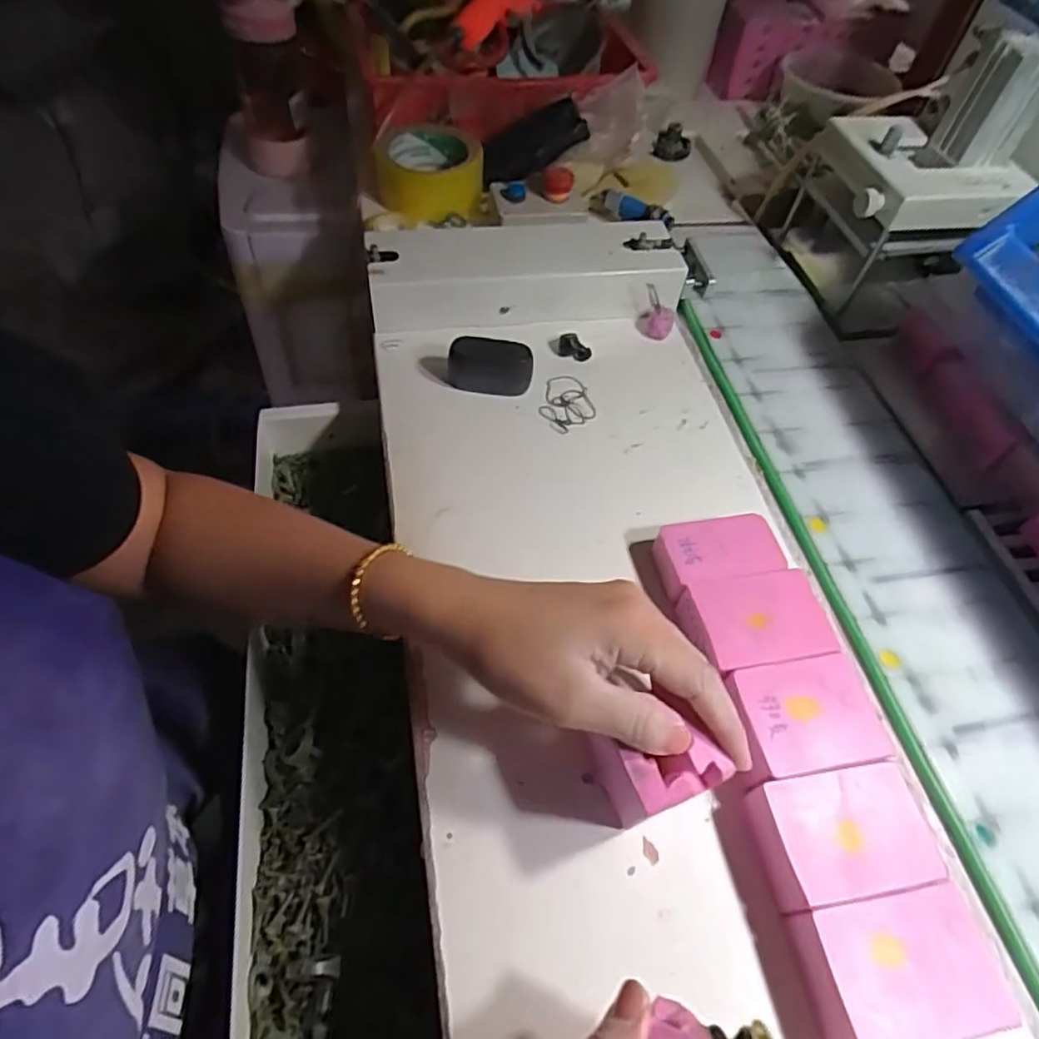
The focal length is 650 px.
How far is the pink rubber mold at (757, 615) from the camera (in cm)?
37.0
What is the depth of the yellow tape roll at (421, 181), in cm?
63.5
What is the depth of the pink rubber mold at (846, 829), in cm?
31.1
